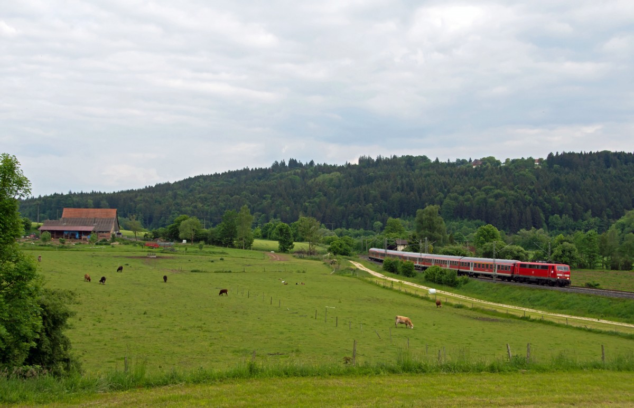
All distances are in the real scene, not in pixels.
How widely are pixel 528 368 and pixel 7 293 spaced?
2216 centimetres

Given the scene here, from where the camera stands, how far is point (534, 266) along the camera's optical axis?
6700 centimetres

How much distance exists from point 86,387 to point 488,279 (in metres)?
68.5

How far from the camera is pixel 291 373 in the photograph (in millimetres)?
19938

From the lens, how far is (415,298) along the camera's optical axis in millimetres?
60812

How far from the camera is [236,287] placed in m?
56.6

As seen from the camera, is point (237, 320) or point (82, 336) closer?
point (82, 336)

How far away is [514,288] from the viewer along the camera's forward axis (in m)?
63.8

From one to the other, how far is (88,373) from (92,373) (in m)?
0.90

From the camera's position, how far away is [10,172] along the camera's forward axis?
57.4 ft

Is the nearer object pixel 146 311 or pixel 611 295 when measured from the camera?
pixel 146 311

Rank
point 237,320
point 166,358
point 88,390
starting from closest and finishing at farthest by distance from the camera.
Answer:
1. point 88,390
2. point 166,358
3. point 237,320

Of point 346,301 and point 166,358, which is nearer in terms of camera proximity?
point 166,358

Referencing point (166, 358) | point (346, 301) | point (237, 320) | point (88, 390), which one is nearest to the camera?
point (88, 390)

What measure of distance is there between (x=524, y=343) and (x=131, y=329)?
27.1 metres

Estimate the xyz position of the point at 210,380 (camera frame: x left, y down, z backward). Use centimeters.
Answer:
(407, 674, -1853)

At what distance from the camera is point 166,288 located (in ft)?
165

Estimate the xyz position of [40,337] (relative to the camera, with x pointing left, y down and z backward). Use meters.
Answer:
(10.41, 5.02, -18.30)

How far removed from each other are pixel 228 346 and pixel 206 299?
19.0 metres

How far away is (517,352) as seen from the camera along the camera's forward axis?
30.6 meters

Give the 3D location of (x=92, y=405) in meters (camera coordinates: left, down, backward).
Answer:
(7.08, 6.34, -15.27)

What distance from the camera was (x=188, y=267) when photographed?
7650 cm

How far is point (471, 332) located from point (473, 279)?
133 ft
